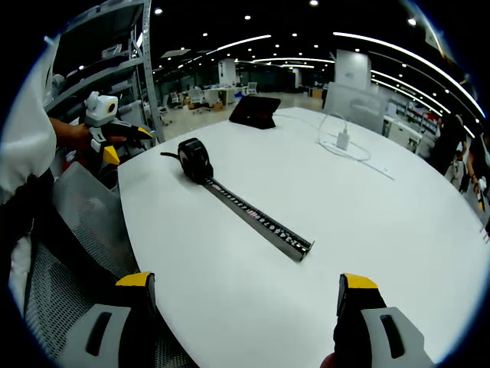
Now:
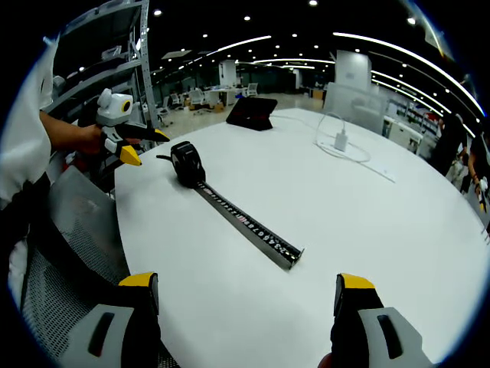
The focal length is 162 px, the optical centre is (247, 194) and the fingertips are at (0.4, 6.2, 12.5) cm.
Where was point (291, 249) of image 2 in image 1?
[302, 241]
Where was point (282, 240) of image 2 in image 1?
[293, 233]
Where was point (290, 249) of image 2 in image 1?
[301, 241]
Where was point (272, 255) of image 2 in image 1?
[284, 248]
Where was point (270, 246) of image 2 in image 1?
[282, 239]
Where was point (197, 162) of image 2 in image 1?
[206, 158]
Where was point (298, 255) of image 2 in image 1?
[308, 247]
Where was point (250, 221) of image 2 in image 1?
[261, 216]
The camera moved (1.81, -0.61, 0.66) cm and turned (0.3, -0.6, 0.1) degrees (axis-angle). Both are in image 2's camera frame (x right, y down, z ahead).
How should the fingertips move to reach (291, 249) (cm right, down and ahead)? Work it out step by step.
In image 1: (302, 241)
Lens distortion: too large to triangulate
Estimated depth ≈ 19.4 cm
Right of the camera ≈ 5.6 cm
Down from the camera ≈ 6.9 cm
From the fingertips = (right, down, depth) - fingertips = (5.6, 6.9, 19.4) - (0.4, 6.2, 12.5) = (5.2, 0.7, 6.9) cm
Between the fingers? no
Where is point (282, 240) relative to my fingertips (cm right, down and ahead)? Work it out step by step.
In image 1: (293, 233)
Lens distortion: small
With the camera's turn undone = (293, 233) rotated by (-0.3, 0.6, -0.1) degrees = (295, 234)
Parallax in x = 295 - 282 = 13 px
Pixels from centre = 295 - 247 = 48 px
Depth = (focal length * move right - pixels from centre * move ahead) / parallax = (162 * 1.81 - 48 * 0.66) / 13 = (293.22 - 31.68) / 13 = 261.54 / 13 = 20.1 cm
Right of the camera ≈ 4.6 cm
Down from the camera ≈ 5.9 cm
From the fingertips = (right, down, depth) - fingertips = (4.6, 5.9, 20.1) - (0.4, 6.2, 12.5) = (4.2, -0.3, 7.6) cm
Between the fingers? no
